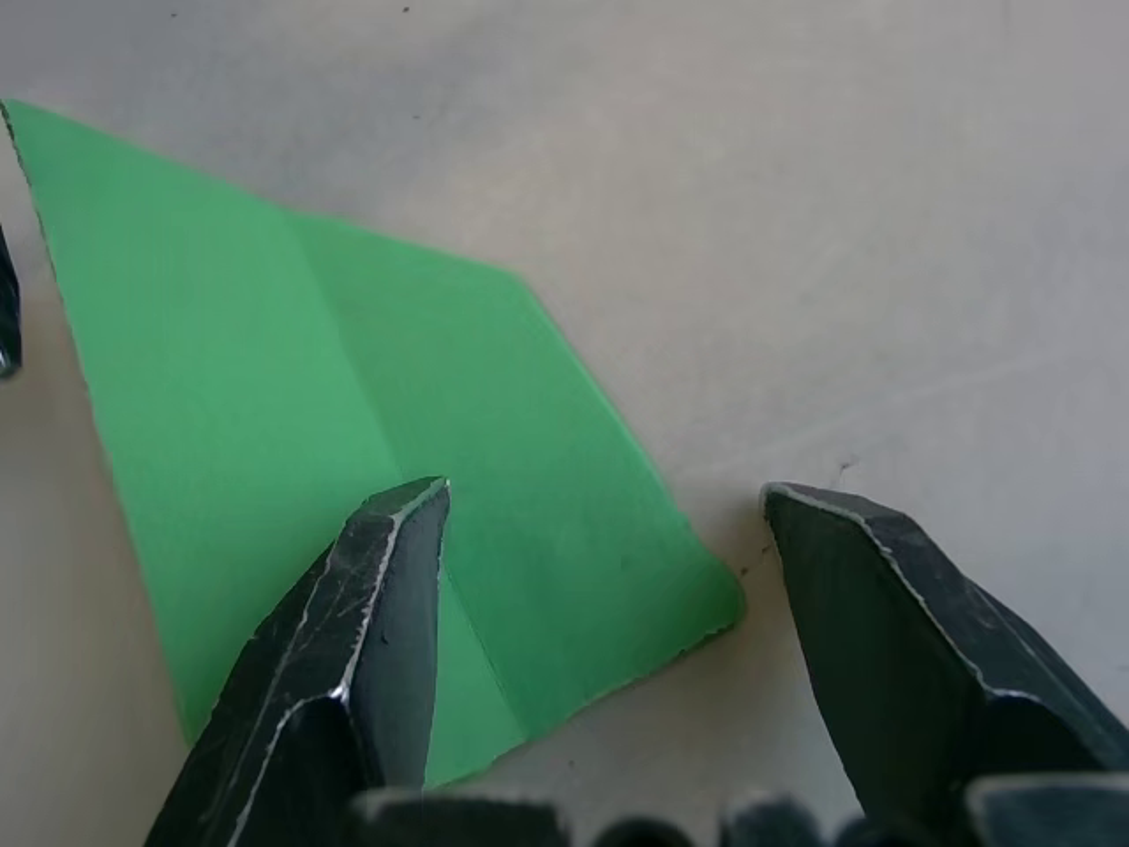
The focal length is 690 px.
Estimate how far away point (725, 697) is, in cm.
9.7
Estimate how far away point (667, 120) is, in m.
0.138
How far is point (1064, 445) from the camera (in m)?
0.100
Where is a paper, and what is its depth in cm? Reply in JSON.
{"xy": [316, 406], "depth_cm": 12.1}
